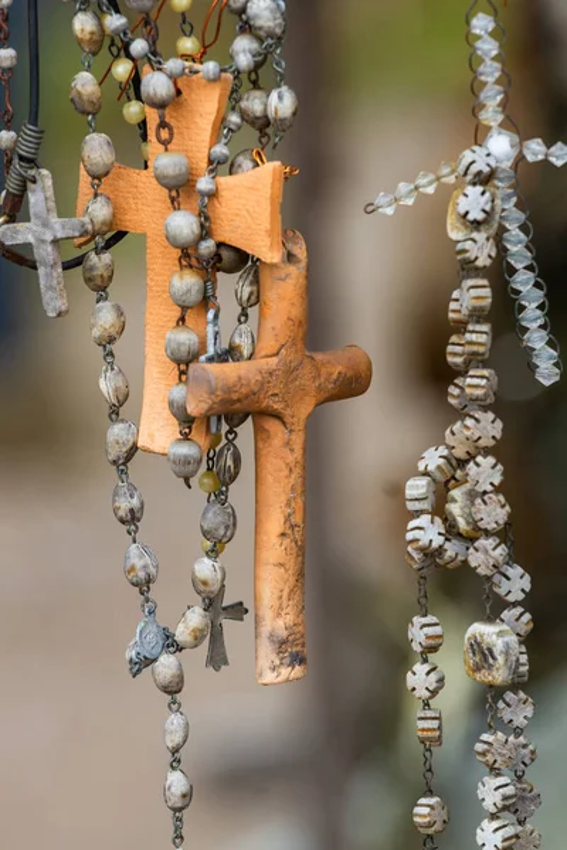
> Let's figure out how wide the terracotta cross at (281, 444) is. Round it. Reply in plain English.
About 4 centimeters.
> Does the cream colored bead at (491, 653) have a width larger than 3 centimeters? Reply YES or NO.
NO
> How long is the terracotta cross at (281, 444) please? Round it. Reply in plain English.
Around 11 centimeters long.
